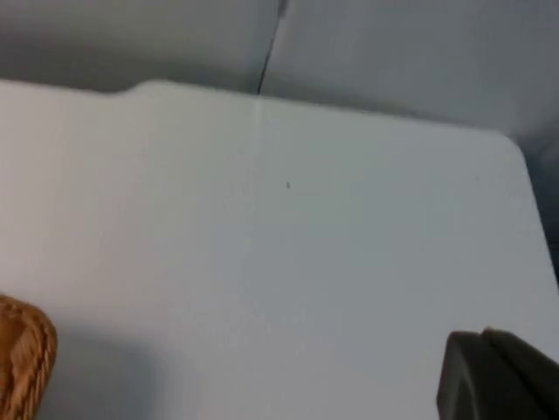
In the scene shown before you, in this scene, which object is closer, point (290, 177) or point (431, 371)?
point (431, 371)

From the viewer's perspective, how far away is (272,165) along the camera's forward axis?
672 mm

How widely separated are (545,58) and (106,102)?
1.749 ft

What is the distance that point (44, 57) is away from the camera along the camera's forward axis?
644 millimetres

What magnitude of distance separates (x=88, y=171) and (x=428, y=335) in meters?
0.422

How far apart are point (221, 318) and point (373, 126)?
365 millimetres

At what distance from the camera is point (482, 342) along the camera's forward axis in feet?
0.366

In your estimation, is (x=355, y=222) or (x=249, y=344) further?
(x=355, y=222)

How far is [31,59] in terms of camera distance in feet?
2.120

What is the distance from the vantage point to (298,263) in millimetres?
602

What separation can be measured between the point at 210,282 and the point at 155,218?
0.098 meters

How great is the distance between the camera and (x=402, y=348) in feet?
1.879

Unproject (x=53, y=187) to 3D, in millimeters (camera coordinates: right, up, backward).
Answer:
(-245, 41, -586)

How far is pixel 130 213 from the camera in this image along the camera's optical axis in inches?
23.21

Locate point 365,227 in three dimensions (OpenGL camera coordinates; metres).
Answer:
(0.107, -0.002, -0.651)

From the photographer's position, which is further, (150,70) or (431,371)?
(150,70)

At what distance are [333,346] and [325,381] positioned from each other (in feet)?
0.126

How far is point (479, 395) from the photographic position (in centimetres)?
9.2

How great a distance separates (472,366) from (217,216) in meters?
0.524

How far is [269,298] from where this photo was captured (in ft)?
1.871

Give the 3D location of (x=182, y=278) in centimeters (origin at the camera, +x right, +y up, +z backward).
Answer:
(-10.1, -5.6, -56.2)
